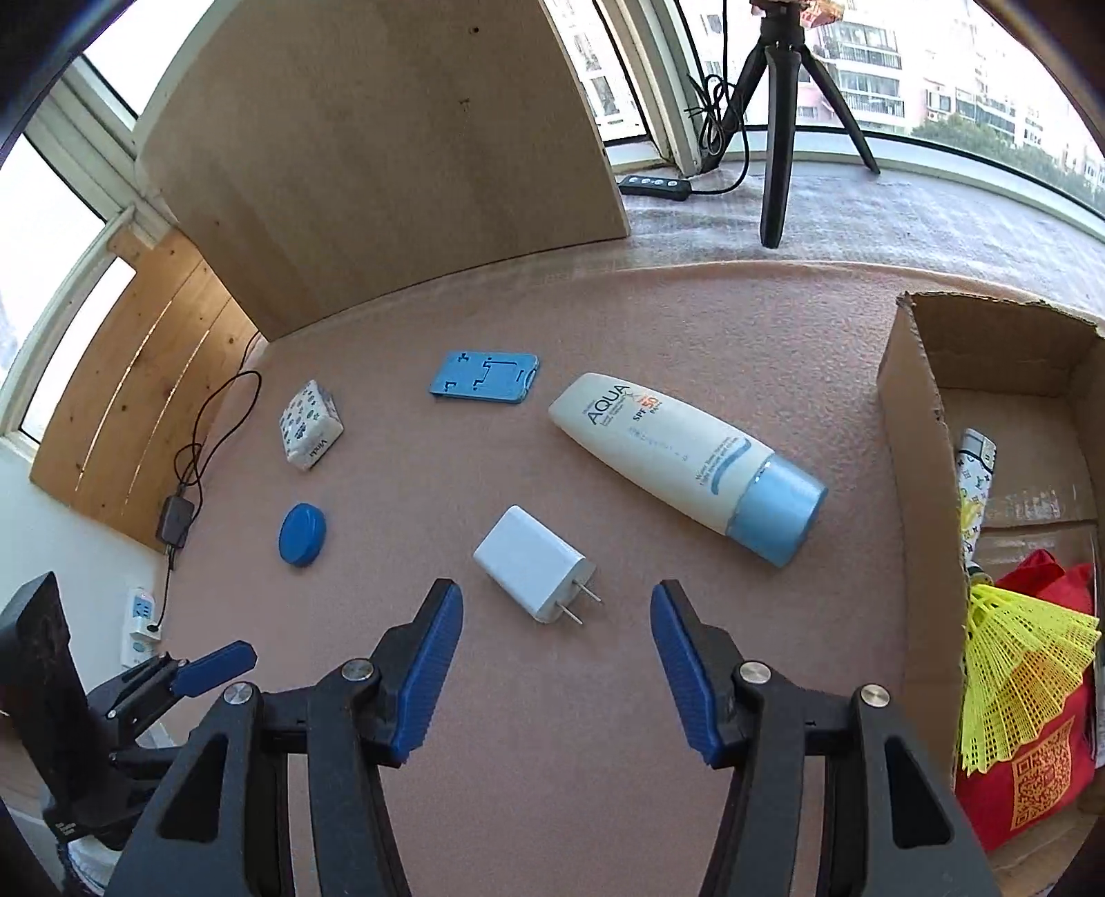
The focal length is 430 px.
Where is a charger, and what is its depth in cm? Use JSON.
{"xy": [534, 572], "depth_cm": 18.4}
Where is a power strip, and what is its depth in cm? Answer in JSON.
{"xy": [653, 185], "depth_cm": 30.3}
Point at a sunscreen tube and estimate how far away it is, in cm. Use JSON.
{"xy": [685, 463], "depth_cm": 17.2}
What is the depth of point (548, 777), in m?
0.161
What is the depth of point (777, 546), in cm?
14.7
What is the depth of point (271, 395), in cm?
43.4
